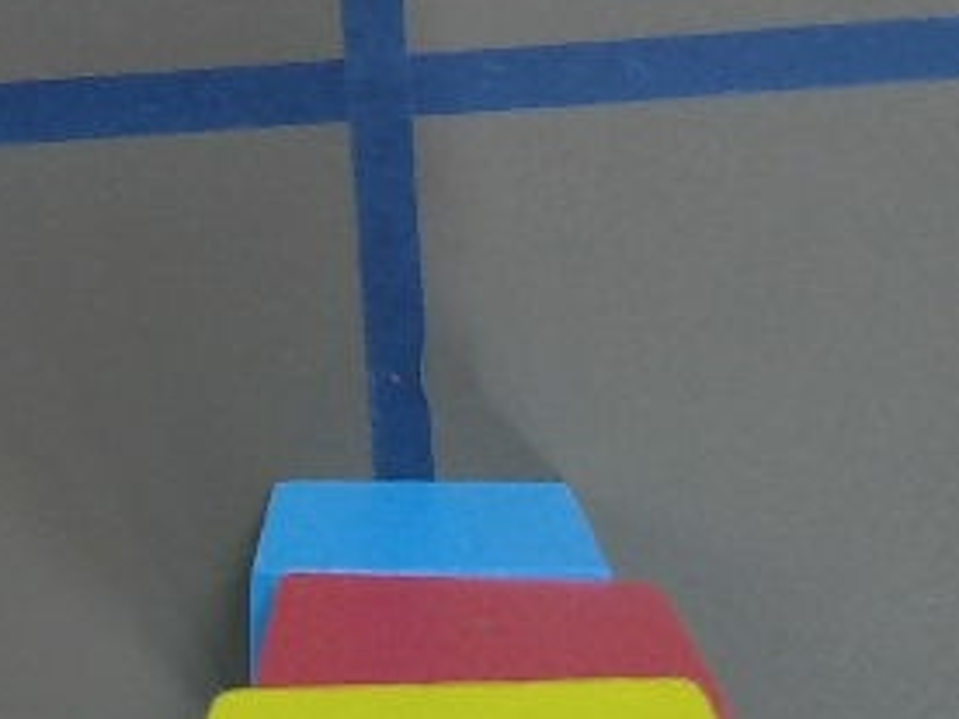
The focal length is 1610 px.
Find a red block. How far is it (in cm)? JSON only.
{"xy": [345, 630], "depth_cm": 19.2}
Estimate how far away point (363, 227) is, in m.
0.26
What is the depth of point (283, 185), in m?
0.26
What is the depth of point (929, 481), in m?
0.27
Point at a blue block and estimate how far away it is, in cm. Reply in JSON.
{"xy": [491, 533], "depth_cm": 23.7}
